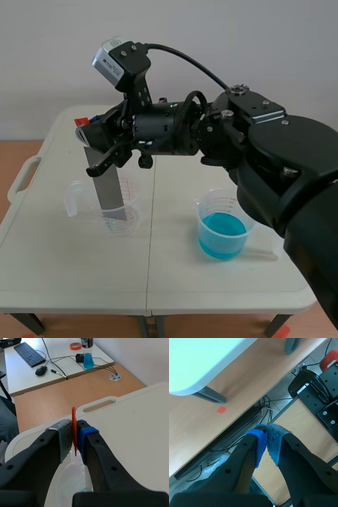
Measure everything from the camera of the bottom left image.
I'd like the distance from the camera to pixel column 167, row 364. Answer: I'd estimate 23 inches.
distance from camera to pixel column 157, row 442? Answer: Its depth is about 13 inches.
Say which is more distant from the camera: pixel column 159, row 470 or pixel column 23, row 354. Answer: Pixel column 23, row 354 is further away.
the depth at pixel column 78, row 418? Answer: About 15 inches from the camera.
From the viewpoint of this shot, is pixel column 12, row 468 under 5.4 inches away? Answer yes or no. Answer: Yes.
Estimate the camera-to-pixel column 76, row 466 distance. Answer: Roughly 9 inches.
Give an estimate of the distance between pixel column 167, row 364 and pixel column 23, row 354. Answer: 40 inches
